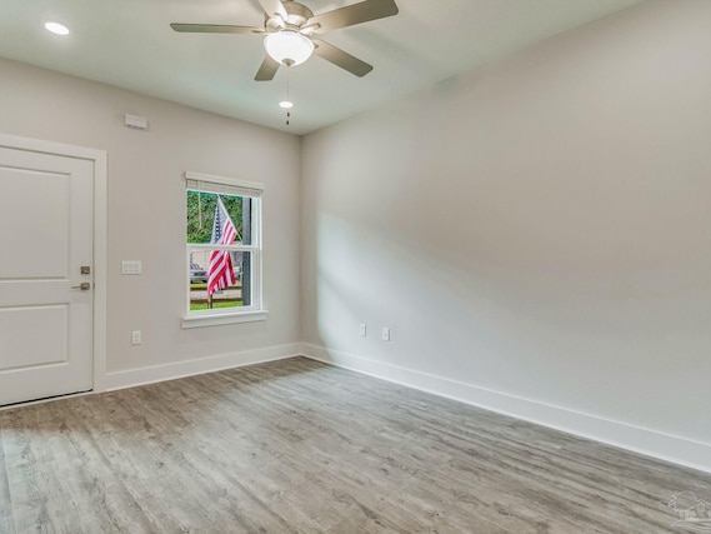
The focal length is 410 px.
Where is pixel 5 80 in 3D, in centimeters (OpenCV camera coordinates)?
(-272, -144, 306)

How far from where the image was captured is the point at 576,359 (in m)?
2.86

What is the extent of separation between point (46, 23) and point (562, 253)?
3813mm

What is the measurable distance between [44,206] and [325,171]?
2.72 metres

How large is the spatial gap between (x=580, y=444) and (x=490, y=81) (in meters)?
2.70

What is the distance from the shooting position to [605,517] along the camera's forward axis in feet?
6.30

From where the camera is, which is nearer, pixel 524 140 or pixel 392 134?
pixel 524 140

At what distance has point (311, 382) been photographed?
392 cm

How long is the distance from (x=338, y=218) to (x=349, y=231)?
0.25 metres

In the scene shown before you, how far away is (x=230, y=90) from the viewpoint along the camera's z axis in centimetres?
367

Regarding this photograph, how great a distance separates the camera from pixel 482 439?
8.97 ft

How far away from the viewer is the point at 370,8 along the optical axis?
2054 millimetres

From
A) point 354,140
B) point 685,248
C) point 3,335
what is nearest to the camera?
point 685,248

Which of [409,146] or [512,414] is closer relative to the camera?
[512,414]

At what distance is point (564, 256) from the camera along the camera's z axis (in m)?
2.91

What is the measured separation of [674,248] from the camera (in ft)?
8.14

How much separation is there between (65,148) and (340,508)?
345cm

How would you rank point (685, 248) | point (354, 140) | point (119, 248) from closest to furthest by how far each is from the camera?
1. point (685, 248)
2. point (119, 248)
3. point (354, 140)

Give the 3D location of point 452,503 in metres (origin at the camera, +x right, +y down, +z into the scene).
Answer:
(0.47, 1.14, 2.00)

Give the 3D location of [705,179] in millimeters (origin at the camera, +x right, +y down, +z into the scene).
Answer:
(1957, -491, 2378)

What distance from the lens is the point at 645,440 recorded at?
8.44 feet

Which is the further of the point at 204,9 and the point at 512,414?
the point at 512,414

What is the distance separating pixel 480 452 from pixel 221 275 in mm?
3140
